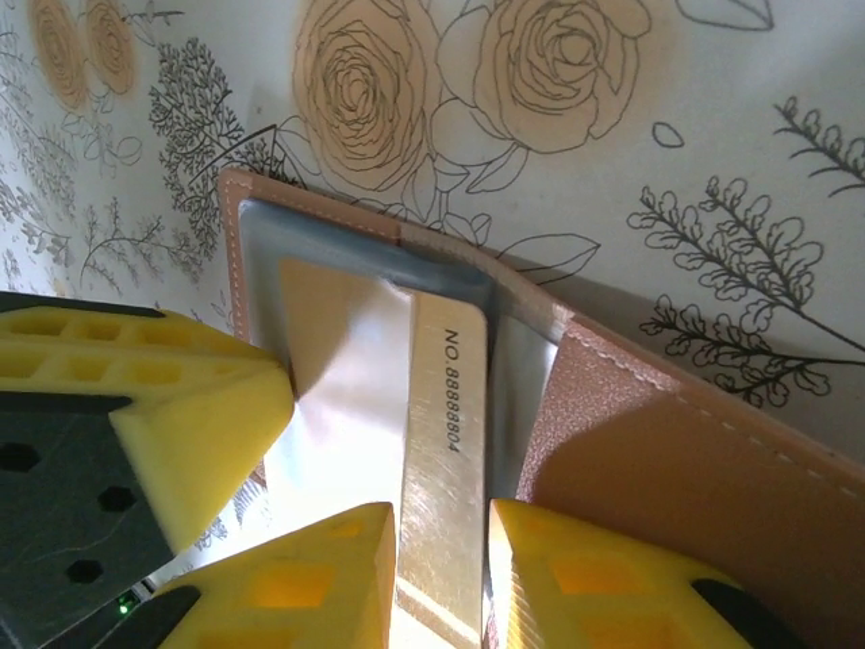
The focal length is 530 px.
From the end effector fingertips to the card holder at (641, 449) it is 38mm.
